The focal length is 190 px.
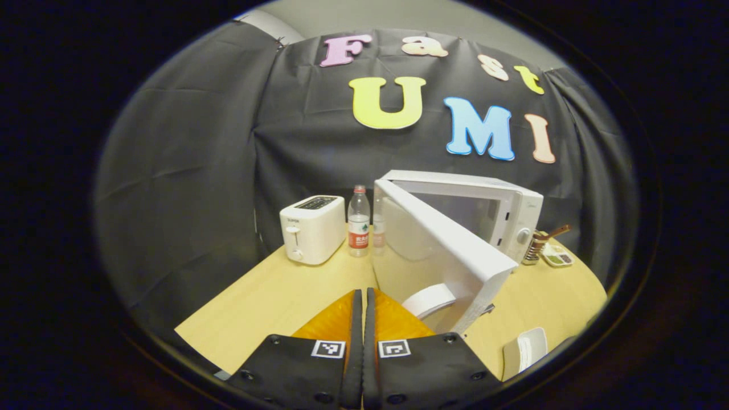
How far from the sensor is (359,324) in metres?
0.090

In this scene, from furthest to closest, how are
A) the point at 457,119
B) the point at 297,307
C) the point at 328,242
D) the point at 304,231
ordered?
the point at 457,119
the point at 328,242
the point at 304,231
the point at 297,307

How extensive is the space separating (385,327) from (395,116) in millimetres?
801

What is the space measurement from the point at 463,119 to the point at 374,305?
2.817 ft

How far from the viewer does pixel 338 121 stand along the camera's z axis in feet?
2.339

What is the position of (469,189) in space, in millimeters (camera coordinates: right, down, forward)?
(240, -49, 371)

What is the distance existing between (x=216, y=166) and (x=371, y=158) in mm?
679

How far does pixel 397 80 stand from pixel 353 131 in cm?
36.8

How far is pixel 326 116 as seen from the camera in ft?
2.341

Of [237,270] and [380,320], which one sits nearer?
[380,320]

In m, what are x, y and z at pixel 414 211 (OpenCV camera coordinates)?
(0.054, 0.004, 0.193)

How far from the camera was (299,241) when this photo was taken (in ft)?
1.579

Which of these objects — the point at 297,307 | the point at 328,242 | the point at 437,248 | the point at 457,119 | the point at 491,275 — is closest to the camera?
the point at 491,275

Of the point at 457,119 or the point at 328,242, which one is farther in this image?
the point at 457,119

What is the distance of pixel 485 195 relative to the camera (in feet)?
1.198

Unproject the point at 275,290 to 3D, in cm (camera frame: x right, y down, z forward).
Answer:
(-22.7, 23.7, 38.0)

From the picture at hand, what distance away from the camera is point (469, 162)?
2.280 ft

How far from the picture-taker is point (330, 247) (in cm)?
54.8

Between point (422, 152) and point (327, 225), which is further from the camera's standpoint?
point (422, 152)

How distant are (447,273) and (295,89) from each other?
1.028 meters

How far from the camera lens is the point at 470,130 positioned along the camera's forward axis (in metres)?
0.644

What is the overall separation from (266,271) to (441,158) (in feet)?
2.672

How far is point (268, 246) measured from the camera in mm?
936
